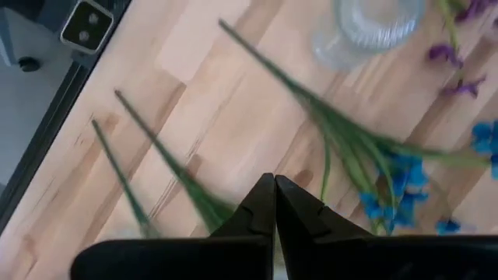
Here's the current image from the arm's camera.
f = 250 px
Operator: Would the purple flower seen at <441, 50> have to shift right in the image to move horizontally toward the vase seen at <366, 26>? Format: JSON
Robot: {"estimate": "no"}
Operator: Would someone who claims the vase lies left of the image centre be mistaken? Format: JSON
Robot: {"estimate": "yes"}
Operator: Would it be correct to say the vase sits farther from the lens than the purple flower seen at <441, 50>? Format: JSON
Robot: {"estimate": "no"}
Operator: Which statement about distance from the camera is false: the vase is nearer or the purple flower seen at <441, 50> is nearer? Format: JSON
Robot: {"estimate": "the purple flower is nearer"}
